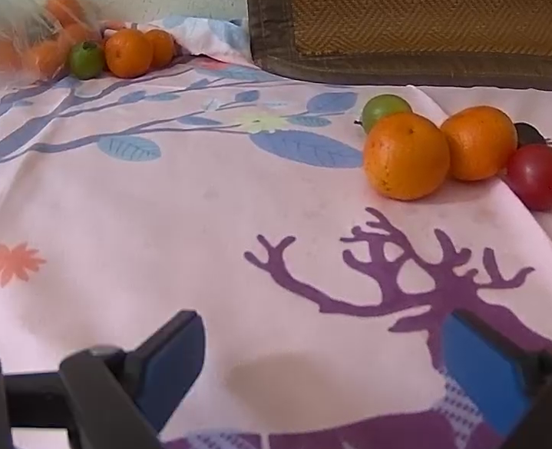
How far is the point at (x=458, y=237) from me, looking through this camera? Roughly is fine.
23 cm

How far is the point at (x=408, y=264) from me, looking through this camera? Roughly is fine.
21 cm

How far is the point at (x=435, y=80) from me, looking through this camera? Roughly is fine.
40 cm

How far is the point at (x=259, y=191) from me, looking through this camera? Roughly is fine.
26 cm

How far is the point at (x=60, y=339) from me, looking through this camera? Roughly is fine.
18 cm

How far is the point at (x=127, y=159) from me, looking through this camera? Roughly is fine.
28 cm

